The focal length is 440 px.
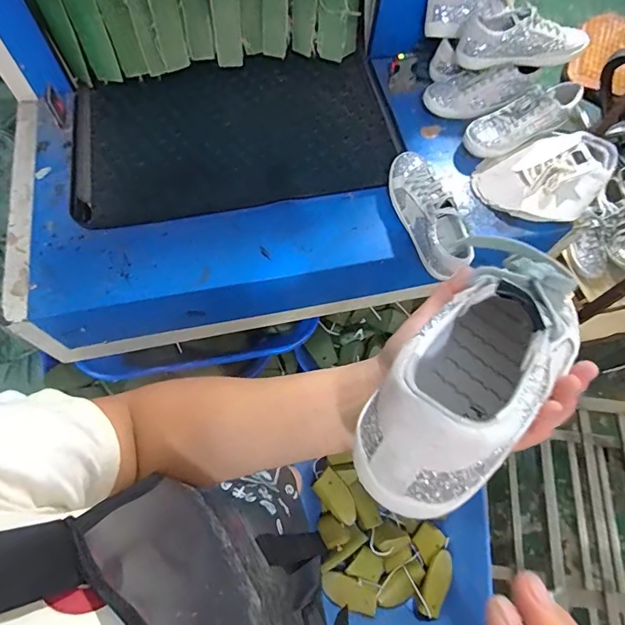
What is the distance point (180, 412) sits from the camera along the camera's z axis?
0.323 meters

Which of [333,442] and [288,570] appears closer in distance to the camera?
[333,442]

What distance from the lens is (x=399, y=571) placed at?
1.194 meters

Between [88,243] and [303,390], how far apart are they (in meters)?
0.609

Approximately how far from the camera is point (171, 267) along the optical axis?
0.739 meters

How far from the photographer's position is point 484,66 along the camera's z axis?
82.7cm

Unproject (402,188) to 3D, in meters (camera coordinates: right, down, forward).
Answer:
(0.157, -0.217, 0.760)

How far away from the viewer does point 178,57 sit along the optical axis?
35.42 inches

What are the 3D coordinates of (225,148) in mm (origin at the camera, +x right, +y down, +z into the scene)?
(-175, -329, 872)

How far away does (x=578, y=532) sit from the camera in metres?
1.220

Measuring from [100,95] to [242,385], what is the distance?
0.847 meters

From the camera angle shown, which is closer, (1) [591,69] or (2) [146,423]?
(2) [146,423]

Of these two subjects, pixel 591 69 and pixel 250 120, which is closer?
pixel 250 120

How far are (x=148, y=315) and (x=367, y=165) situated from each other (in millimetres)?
516

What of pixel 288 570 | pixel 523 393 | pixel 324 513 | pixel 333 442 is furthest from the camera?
pixel 324 513

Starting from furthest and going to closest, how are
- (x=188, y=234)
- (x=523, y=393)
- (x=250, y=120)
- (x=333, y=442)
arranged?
(x=250, y=120) > (x=188, y=234) > (x=333, y=442) > (x=523, y=393)

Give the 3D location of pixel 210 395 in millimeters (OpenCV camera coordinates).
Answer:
(-78, 63, 333)

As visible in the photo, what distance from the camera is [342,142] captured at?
0.910 metres

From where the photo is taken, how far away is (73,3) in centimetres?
78.3

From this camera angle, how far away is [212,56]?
0.919m

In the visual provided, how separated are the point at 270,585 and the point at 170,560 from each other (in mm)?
166

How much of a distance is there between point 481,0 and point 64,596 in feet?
3.482

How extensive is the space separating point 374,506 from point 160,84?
47.52 inches
